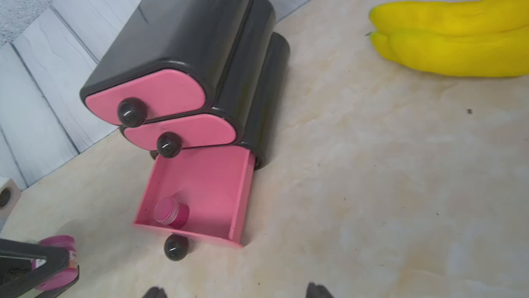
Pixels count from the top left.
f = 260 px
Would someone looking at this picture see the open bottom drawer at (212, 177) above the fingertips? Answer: Yes.
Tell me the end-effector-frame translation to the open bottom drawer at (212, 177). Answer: It's 1.4 inches to the left, 4.2 inches down and 9.0 inches forward in the gripper's frame.
